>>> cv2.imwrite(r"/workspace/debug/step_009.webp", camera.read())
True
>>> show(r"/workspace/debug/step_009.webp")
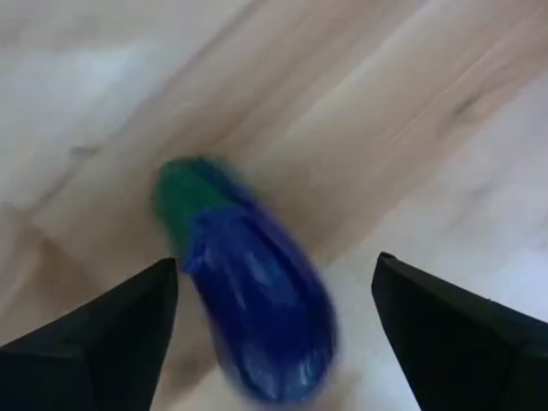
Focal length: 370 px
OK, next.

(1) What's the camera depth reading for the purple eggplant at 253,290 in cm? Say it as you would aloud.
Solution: Nine centimetres
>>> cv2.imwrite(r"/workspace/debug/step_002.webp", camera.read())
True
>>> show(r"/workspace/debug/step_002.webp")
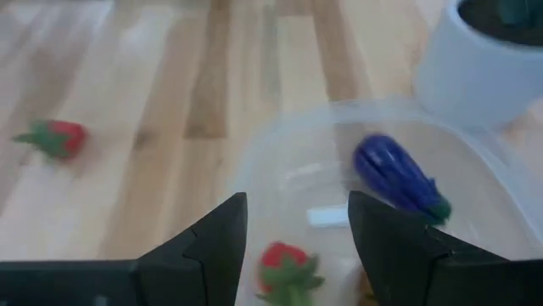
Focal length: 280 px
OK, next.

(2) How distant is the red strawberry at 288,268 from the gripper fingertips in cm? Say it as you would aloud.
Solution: Six centimetres
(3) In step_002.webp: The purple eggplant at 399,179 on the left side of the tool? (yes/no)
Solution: No
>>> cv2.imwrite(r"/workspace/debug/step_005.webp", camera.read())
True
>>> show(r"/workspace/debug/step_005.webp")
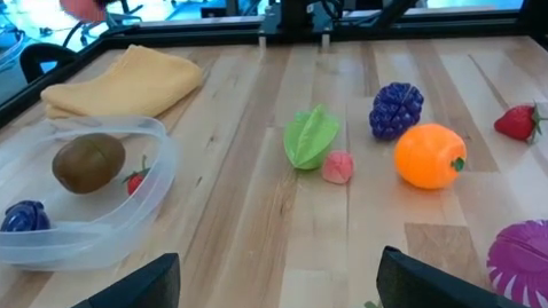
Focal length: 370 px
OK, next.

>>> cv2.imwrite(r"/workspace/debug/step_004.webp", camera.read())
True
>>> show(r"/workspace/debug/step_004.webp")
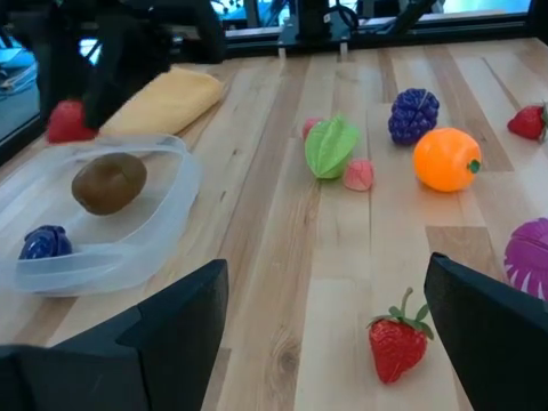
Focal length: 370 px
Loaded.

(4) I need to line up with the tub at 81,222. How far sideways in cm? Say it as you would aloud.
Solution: Twenty-one centimetres to the left
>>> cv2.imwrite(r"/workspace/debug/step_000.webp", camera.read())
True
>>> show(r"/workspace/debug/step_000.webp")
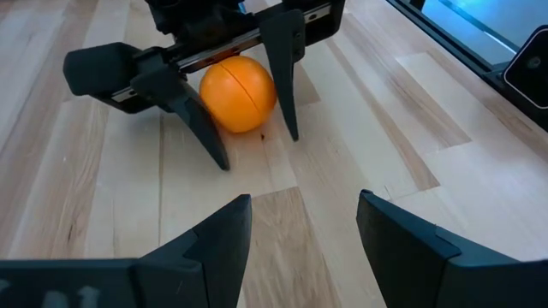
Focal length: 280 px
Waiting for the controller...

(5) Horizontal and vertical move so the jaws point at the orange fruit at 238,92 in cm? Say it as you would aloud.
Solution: Four centimetres to the left / three centimetres up
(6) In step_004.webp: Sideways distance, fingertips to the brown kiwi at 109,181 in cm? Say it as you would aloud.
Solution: Seventeen centimetres to the left
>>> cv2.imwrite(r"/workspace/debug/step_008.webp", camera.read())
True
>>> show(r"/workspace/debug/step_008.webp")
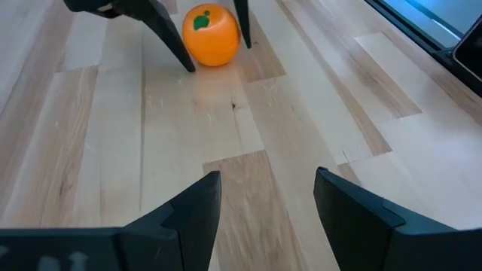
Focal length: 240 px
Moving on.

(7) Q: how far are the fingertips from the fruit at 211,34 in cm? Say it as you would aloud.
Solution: Fifteen centimetres
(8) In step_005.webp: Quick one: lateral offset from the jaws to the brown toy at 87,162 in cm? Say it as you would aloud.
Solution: Fourteen centimetres to the left
